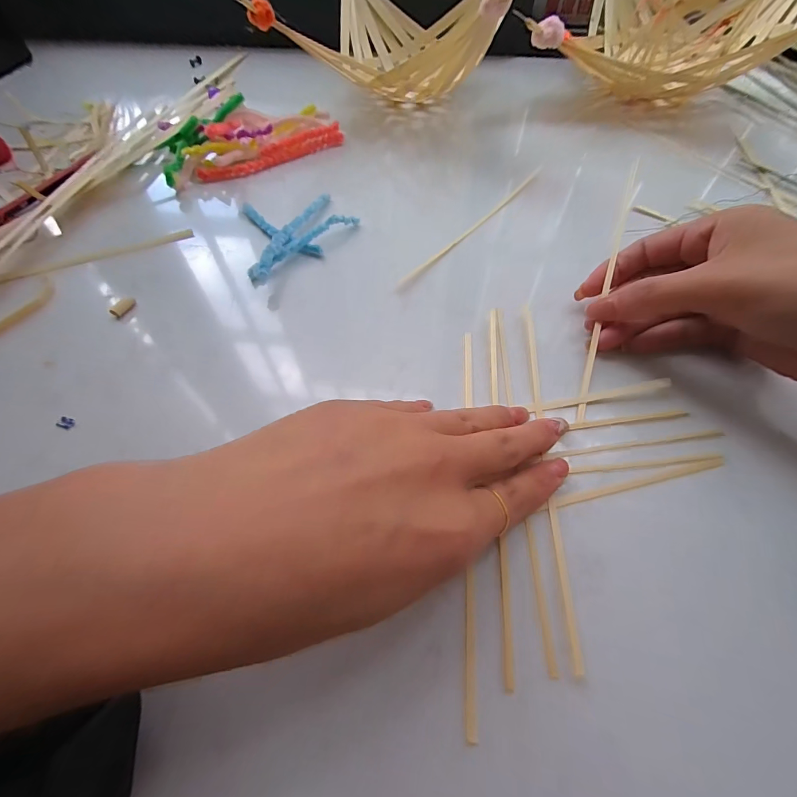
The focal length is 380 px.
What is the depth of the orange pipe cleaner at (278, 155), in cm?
31.1
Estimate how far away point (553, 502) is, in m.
0.17
